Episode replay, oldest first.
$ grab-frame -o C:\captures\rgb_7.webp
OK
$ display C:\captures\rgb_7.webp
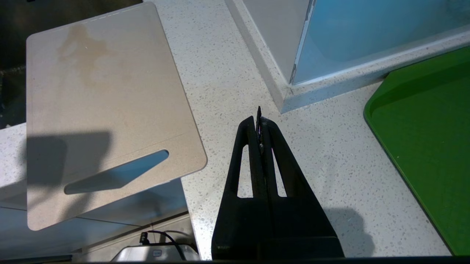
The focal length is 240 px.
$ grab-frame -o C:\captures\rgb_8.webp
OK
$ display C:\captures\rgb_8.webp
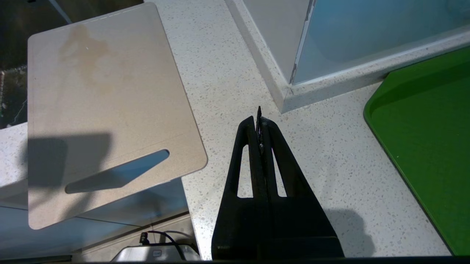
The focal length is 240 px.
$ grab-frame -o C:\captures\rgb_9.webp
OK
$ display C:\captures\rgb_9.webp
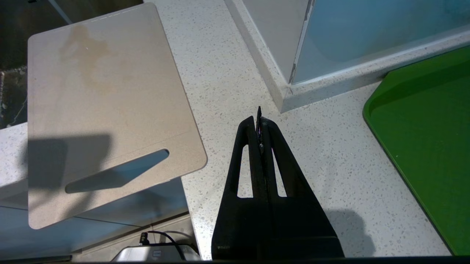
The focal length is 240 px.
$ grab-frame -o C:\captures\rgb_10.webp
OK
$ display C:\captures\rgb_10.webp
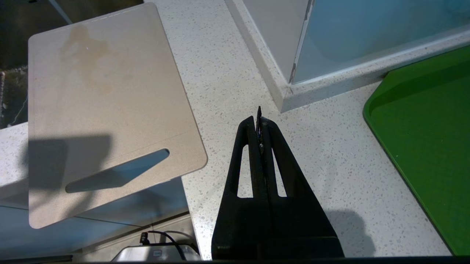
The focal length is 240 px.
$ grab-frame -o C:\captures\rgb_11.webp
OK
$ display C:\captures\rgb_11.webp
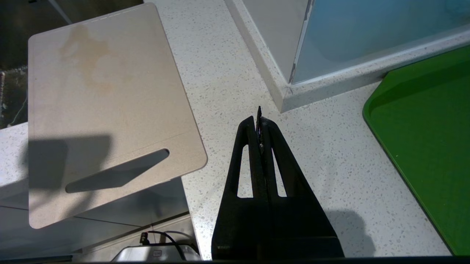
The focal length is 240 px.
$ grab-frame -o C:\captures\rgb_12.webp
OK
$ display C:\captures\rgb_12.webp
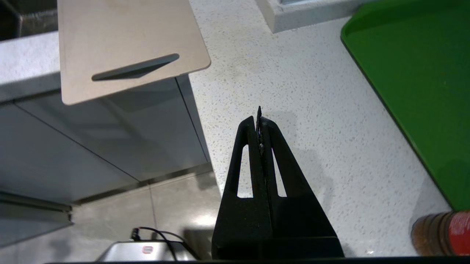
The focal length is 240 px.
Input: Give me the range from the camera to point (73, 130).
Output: ~57.3 centimeters
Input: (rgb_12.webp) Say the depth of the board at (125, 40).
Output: ~42.4 centimeters
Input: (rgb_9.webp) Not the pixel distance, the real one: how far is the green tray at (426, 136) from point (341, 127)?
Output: ~12.1 centimeters
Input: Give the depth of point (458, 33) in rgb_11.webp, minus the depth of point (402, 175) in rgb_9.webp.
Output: 7.7 centimeters
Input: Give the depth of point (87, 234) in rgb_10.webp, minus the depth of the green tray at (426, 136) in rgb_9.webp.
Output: 45.4 centimeters
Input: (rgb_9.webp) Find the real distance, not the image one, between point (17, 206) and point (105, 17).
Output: ~38.9 centimeters
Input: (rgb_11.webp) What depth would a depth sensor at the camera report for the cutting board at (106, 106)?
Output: ~37.6 centimeters
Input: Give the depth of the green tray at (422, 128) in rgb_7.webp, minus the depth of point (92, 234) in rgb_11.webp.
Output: -47.4 centimeters
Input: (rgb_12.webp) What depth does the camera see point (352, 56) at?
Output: ~42.0 centimeters
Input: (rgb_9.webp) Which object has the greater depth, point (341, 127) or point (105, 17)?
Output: point (105, 17)
